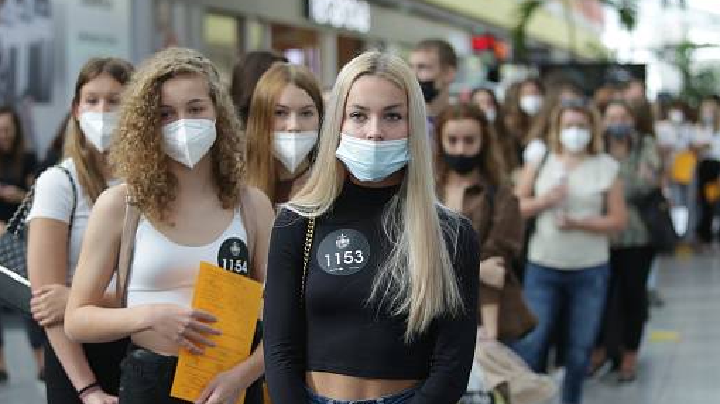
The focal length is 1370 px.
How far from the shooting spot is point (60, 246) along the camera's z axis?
4.17 meters

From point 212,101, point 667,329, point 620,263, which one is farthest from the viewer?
point 667,329

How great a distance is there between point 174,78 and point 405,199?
0.91 m

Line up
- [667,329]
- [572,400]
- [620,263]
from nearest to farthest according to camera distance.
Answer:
[572,400] < [620,263] < [667,329]

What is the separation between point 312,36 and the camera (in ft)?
80.3

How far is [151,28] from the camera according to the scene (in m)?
17.8

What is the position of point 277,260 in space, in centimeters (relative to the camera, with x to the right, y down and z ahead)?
(-20, 14, 328)

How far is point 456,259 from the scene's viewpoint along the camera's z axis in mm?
3329

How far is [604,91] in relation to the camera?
41.4 ft

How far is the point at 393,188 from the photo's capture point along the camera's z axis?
3.38m

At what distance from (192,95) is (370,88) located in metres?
0.76

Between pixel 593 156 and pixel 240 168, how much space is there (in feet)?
14.0

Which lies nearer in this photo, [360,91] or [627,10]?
[360,91]

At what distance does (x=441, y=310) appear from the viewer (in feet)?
10.6

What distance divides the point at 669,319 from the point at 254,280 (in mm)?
8934

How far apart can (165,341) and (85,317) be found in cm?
24

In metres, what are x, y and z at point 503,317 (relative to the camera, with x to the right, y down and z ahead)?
(0.68, 0.54, 6.48)

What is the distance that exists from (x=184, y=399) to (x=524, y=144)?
242 inches

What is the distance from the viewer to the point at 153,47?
58.8 ft

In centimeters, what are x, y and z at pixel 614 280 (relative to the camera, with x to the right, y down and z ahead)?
(174, 54, 938)

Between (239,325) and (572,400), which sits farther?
(572,400)

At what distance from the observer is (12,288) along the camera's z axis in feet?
14.7
